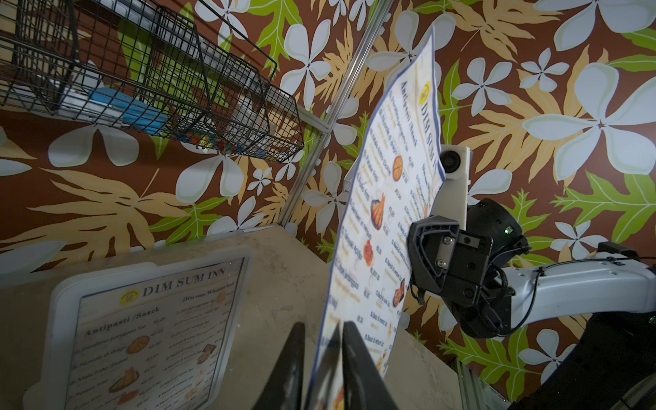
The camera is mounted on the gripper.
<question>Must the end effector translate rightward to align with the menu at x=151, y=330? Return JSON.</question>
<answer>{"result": false}</answer>
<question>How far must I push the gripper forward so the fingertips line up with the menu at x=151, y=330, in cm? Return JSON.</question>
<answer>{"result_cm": 7}</answer>
